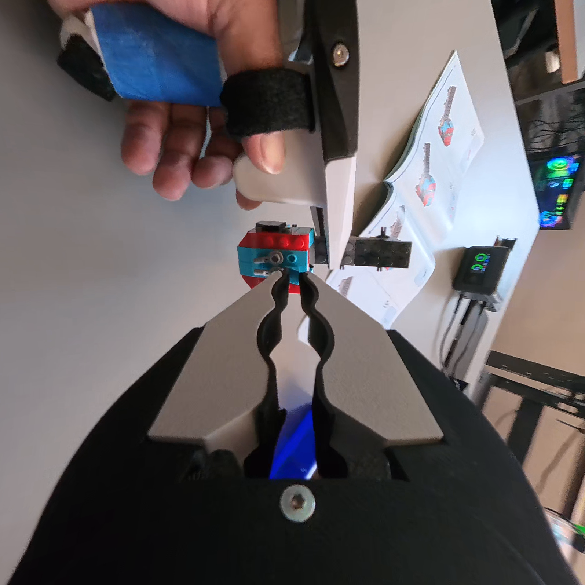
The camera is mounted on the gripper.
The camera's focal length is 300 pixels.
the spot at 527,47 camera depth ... 96.8 cm.
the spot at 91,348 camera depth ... 18.2 cm.
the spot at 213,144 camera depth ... 17.1 cm.
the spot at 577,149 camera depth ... 216.5 cm.
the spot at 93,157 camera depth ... 16.9 cm.
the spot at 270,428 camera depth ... 7.7 cm.
